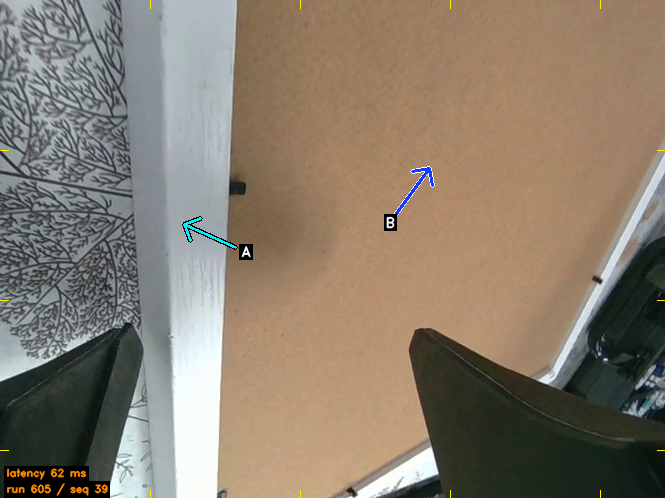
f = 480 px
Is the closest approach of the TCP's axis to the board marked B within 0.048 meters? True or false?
False
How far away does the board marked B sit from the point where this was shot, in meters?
About 0.180 meters
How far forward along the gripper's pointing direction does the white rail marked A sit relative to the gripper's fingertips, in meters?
About 0.008 meters
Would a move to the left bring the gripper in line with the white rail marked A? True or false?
True
